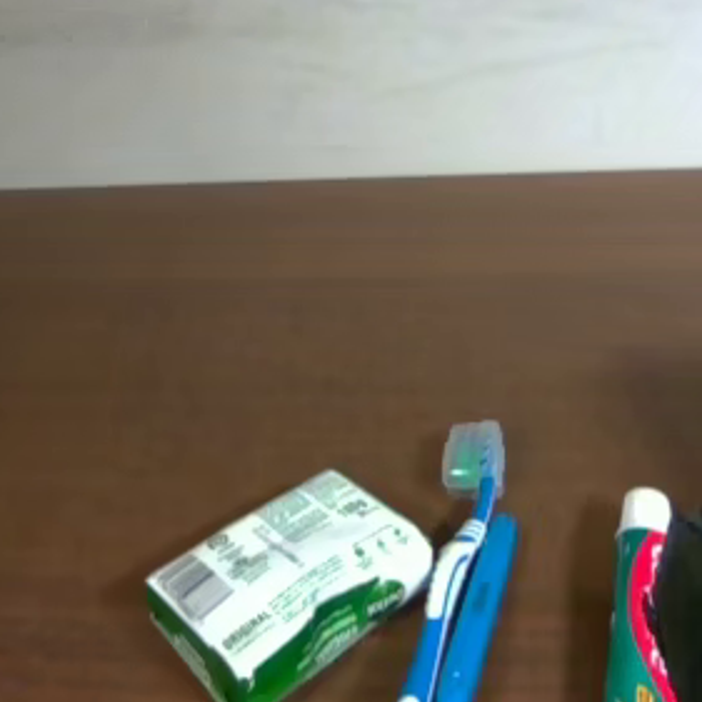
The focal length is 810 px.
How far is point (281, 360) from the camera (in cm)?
42.9
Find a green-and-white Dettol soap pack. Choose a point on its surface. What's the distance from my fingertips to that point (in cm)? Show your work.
Where the fingertips would meet: at (262, 561), depth: about 9.5 cm
Green-and-white Dettol soap pack: at (286, 585), depth: about 25.9 cm
Forward = object depth - fingertip depth = 25.9 - 9.5 = 16.4 cm
Right of the fingertips: about 0.6 cm
Down from the fingertips: about 6.6 cm
Straight-line distance = sqrt(forward^2 + right^2 + down^2) = sqrt(16.4^2 + 0.6^2 + 6.6^2) = 17.7 cm
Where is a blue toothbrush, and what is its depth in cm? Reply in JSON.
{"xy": [475, 448], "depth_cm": 33.4}
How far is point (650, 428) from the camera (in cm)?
35.8
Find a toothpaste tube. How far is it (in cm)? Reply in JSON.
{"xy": [635, 683], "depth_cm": 23.8}
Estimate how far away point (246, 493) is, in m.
0.345
